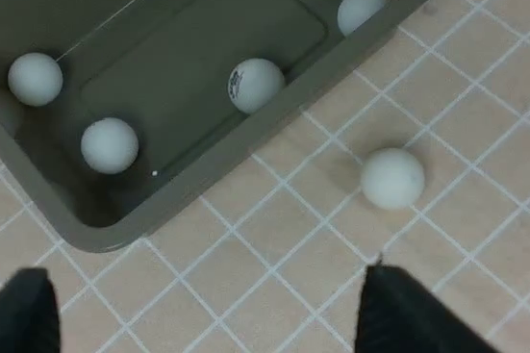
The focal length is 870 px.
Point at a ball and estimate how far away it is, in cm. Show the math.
Pixel: (391, 181)
Endpoints: (361, 178), (424, 178)
Size in pixels = 424 - 361 = 63 px
Actual size: about 3.8 cm
Distance from the camera = focal length * actual size / size in pixels = 870 * 3.8 / 63 = 52.5 cm
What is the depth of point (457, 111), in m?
0.587
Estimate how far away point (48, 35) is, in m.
0.653
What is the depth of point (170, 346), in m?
0.556
